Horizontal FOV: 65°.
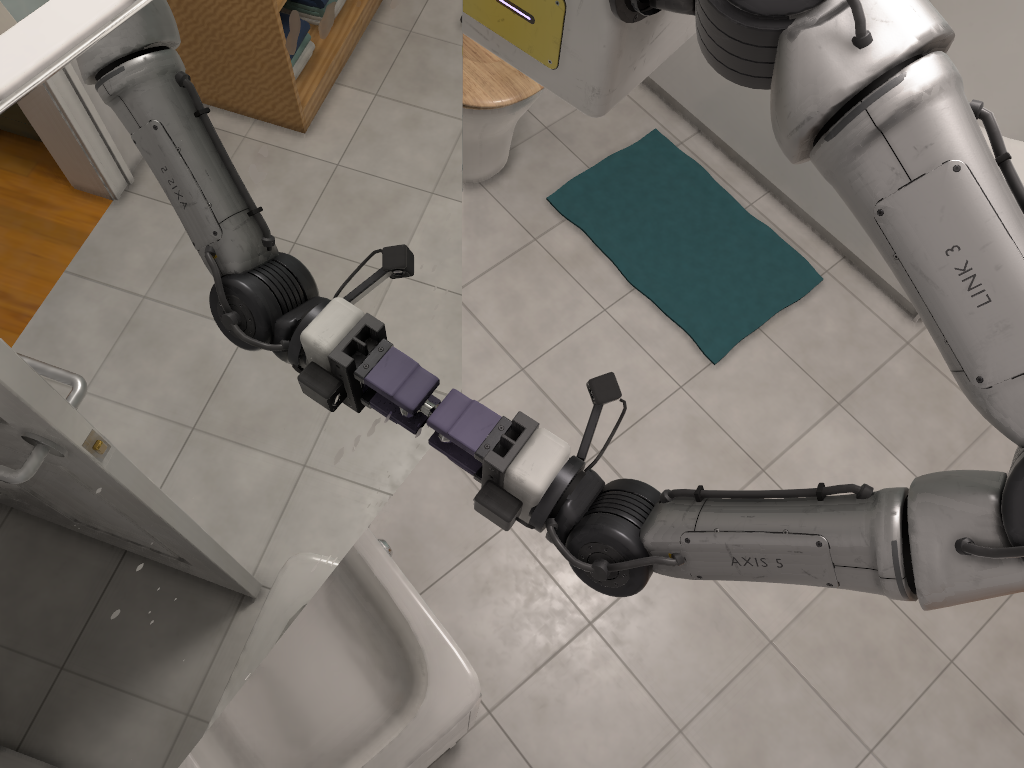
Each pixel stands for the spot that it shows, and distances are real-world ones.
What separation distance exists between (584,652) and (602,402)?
1305 millimetres

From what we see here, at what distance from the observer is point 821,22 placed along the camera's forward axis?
0.48 m

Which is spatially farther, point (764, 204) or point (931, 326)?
point (764, 204)

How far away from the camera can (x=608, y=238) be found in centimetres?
234.1

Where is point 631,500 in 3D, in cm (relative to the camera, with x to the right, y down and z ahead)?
(9.6, 9.4, 65.1)

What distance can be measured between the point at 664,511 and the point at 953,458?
5.958 ft

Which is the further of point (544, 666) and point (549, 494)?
point (544, 666)

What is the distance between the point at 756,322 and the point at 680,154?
2.004ft

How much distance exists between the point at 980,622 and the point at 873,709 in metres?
0.36

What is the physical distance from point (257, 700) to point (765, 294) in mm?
1729

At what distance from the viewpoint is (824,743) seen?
179.3cm

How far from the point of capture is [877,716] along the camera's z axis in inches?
71.81

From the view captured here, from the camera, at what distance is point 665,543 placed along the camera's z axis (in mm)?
612

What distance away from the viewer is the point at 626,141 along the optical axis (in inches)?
99.06

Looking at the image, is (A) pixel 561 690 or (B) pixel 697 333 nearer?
(A) pixel 561 690

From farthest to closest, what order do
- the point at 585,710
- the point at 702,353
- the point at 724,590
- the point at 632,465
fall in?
the point at 702,353 → the point at 632,465 → the point at 724,590 → the point at 585,710

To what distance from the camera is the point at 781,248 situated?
235.9cm

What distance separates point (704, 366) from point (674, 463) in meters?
0.30

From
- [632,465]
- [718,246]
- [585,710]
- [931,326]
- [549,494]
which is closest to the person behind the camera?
[931,326]

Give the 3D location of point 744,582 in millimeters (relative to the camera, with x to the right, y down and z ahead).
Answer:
(556, 475, 1939)

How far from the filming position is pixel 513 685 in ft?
5.94

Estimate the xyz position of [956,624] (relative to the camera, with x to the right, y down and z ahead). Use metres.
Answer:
(1.055, 0.571, 1.924)

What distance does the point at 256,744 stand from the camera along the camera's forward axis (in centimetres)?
109.3
